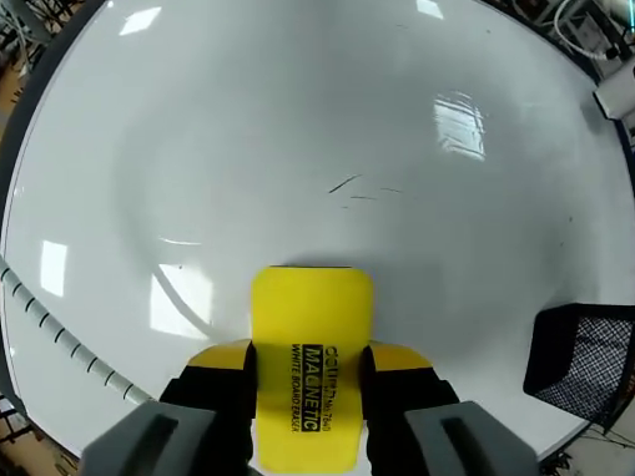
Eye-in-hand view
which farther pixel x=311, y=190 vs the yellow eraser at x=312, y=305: pixel x=311, y=190
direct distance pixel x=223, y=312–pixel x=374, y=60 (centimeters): 20
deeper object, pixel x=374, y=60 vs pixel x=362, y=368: pixel x=374, y=60
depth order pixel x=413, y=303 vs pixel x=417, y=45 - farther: pixel x=417, y=45
